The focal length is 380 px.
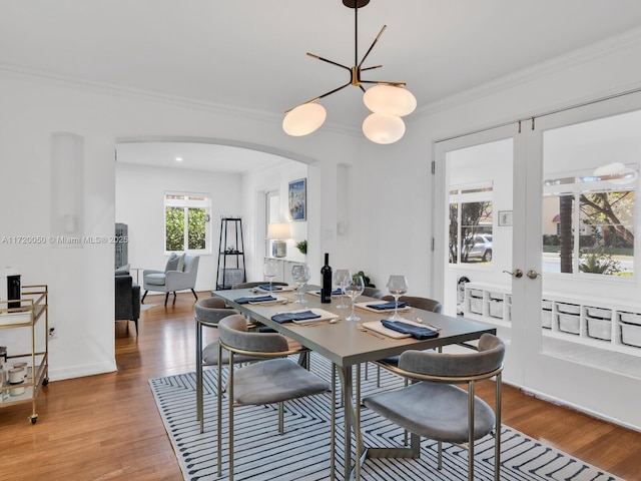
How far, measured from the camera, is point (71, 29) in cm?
246

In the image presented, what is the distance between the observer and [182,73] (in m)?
3.12

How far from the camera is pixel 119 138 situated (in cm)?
347

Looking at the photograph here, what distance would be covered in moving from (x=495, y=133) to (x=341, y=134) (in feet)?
6.22

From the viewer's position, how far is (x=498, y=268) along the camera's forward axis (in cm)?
336

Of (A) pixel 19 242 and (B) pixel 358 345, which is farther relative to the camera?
(A) pixel 19 242

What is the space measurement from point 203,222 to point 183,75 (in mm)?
5589

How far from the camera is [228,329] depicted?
5.79ft

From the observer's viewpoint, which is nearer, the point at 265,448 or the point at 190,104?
the point at 265,448

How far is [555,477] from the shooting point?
1.97m

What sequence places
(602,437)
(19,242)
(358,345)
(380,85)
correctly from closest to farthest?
1. (358,345)
2. (380,85)
3. (602,437)
4. (19,242)

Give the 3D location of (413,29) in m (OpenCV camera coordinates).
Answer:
(0.59, -1.35, 2.44)

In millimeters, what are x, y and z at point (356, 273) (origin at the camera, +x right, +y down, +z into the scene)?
(446, 409, 4789)

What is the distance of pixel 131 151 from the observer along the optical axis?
629cm

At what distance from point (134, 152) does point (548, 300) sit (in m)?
6.27

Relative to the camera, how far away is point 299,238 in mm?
6629

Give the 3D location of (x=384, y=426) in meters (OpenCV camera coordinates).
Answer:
(0.42, 1.22, 2.50)

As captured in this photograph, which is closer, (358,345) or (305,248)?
(358,345)

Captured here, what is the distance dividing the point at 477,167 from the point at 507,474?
2.49m

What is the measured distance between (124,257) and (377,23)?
670cm

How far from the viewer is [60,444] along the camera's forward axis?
2.26 m

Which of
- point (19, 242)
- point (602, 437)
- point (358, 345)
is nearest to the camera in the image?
point (358, 345)

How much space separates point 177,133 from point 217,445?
280 centimetres
